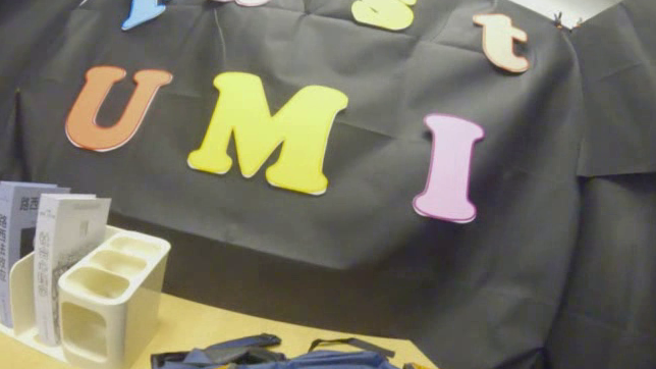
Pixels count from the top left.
Question: Which of the surface at column 530, row 173 and the rack at column 100, row 308 is at the front, depth-wise?
Answer: rack at column 100, row 308

Question: Which of the books at column 64, row 251 and the surface at column 231, row 213 is at the front, depth-wise?
Answer: books at column 64, row 251

Question: The surface at column 476, row 179 is how far from the camera (inches)? Leave out the unit.
Answer: 29.7

Question: Estimate the distance between the camera and the surface at column 140, row 72. (in inches) Leave out the unit.
Answer: 33.1

